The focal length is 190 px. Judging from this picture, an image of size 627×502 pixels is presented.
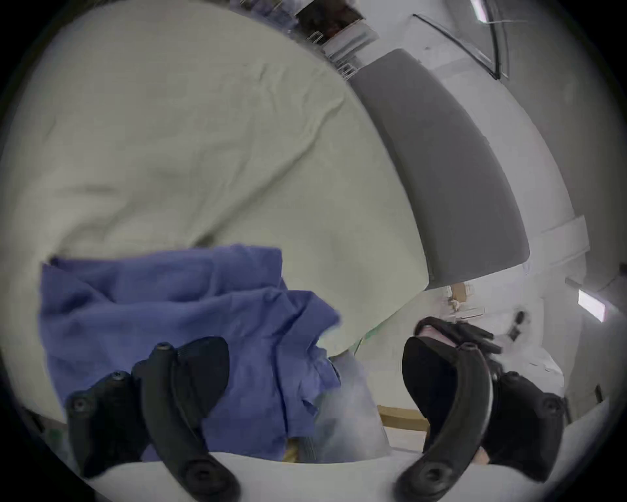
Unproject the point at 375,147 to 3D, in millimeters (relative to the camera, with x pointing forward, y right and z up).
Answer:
(703, 271, 456)

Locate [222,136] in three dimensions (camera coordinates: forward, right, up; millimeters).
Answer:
(200, -124, 156)

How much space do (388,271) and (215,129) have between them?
460mm

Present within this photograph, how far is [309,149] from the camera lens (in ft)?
1.088

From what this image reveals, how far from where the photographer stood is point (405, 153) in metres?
0.771

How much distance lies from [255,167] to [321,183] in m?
0.138

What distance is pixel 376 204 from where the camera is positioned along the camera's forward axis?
49.3 centimetres

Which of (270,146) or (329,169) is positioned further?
(329,169)

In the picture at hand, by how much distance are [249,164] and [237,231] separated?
0.320 ft

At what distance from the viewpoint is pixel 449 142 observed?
606 mm

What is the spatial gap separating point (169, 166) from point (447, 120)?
1052 mm

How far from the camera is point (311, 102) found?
16.16 inches

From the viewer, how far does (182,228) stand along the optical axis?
0.495 ft

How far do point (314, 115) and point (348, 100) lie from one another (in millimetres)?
550

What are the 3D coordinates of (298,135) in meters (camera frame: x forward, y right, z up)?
(0.321, -0.029, 0.230)

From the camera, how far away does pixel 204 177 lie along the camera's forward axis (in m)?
0.176

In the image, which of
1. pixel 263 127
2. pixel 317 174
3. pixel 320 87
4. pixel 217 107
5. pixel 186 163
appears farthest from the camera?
pixel 320 87

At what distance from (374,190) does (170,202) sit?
509 mm

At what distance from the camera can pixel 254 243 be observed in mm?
211

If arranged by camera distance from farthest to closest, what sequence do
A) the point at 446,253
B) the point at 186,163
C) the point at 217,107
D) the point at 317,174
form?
the point at 446,253 > the point at 317,174 > the point at 217,107 > the point at 186,163

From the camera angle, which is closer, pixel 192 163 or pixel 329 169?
pixel 192 163

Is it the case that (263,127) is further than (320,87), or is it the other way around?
(320,87)

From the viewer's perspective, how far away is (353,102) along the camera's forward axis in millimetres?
764
